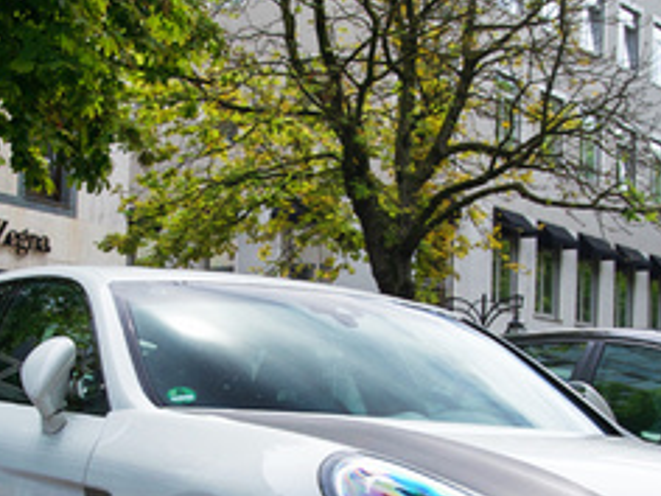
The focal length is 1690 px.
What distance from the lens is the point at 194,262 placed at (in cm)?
2750

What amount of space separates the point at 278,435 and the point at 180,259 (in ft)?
71.6

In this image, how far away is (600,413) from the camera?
210 inches

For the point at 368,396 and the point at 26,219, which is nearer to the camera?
the point at 368,396

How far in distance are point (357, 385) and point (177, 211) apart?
2130 centimetres

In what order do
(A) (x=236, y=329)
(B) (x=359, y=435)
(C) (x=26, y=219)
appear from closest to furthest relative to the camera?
(B) (x=359, y=435), (A) (x=236, y=329), (C) (x=26, y=219)

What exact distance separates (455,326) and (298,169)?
1978 cm

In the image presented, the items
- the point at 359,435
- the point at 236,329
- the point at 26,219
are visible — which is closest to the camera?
the point at 359,435

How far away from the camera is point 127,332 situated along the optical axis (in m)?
4.93

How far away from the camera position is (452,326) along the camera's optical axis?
226 inches

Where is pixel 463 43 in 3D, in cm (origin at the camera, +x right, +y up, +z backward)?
(193, 295, -2479)

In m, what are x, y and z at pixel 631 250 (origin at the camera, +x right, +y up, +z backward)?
(8.28, -0.09, -46.73)

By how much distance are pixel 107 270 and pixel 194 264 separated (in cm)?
2250

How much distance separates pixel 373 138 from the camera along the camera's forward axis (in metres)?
25.3

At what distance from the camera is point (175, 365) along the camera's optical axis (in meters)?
4.76

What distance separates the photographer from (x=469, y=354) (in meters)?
5.45

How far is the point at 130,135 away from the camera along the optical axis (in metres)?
17.0

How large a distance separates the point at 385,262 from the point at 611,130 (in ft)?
13.7

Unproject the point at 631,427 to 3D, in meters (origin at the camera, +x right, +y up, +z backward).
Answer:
(1.36, -0.81, -7.64)

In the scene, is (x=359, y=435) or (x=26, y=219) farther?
(x=26, y=219)

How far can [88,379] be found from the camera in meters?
4.89

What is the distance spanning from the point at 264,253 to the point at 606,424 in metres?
23.2
